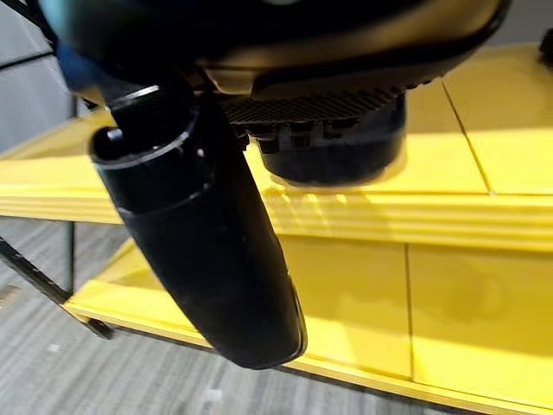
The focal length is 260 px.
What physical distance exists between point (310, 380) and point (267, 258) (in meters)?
0.68

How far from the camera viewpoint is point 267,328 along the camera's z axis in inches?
3.11

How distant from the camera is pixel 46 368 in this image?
32.59 inches

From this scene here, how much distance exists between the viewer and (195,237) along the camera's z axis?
60mm

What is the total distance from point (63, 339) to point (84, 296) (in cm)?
29.9

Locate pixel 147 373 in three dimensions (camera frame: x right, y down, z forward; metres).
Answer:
(-0.359, 0.445, 0.741)

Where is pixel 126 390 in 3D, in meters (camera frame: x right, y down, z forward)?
(-0.403, 0.476, 0.713)

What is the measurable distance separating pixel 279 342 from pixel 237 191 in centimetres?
5.4

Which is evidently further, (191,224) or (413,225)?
(413,225)

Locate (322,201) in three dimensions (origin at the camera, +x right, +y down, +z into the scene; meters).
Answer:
(0.041, -0.012, 0.221)

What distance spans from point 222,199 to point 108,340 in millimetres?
1051

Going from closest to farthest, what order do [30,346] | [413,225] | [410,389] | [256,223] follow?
[256,223] < [413,225] < [410,389] < [30,346]

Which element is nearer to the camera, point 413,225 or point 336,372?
point 413,225

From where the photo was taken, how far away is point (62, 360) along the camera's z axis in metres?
0.84

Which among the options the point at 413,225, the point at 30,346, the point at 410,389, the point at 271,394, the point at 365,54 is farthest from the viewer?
the point at 30,346

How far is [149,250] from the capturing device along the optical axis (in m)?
0.06

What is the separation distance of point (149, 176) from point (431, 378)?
55.0 centimetres

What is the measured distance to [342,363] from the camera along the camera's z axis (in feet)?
1.57

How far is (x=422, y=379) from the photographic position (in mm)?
433

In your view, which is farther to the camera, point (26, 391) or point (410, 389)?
point (26, 391)

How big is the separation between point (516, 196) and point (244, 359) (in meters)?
0.21

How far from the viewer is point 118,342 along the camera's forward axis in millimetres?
843

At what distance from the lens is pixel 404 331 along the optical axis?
49.6 cm
